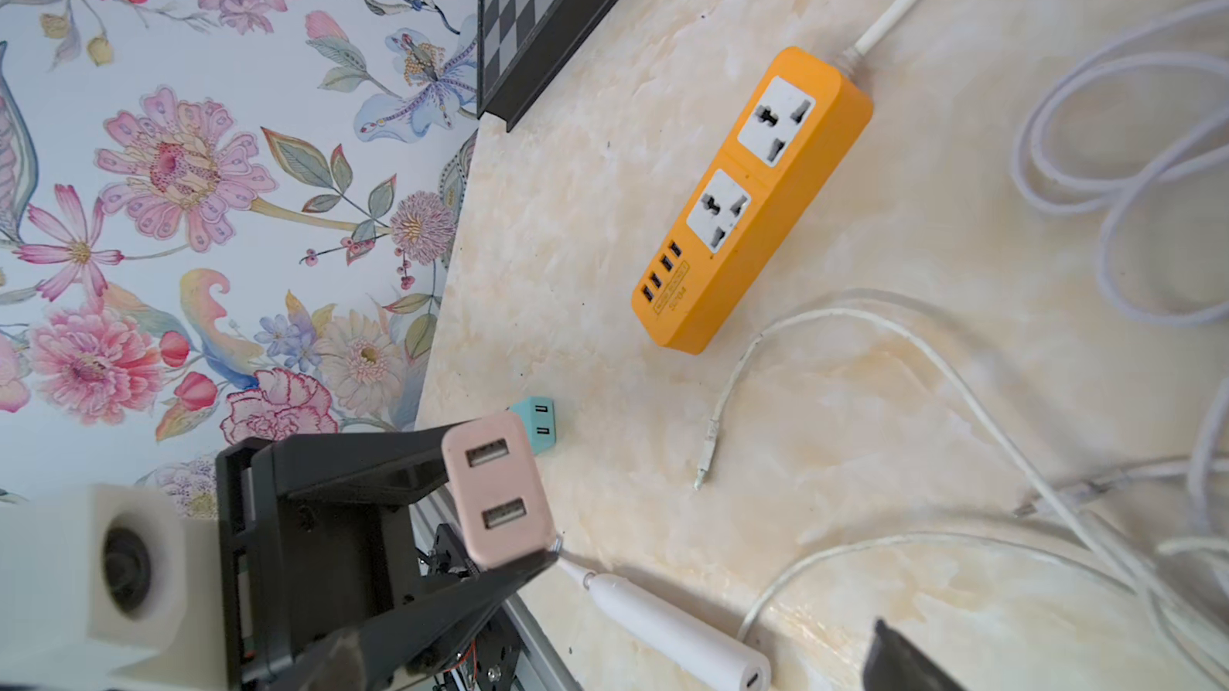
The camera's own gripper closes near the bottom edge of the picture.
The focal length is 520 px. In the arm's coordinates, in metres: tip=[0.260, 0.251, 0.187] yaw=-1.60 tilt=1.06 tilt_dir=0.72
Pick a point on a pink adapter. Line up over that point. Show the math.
Pink adapter: pixel (497, 489)
Going straight down, the gripper lands at: (963, 581)
Error right in the picture ≈ -0.058 m
Error up in the picture ≈ 0.030 m
Picture right, in the arm's axes = (cos(yaw), sin(yaw)) = (cos(-1.60), sin(-1.60)) = (-0.029, -1.000)
Picture up, in the arm's axes = (-sin(yaw), cos(yaw)) = (1.000, -0.029)
Move = error right * picture right + error up * picture up = -0.058 * (-0.029, -1.000) + 0.030 * (1.000, -0.029) = (0.032, 0.057) m
New position = tip + move = (0.260, 0.251) + (0.032, 0.057) = (0.292, 0.308) m
Distance to move = sqrt(0.032^2 + 0.057^2) = 0.065 m
Already lined up (within 0.02 m)? 0.065 >= 0.02, so no
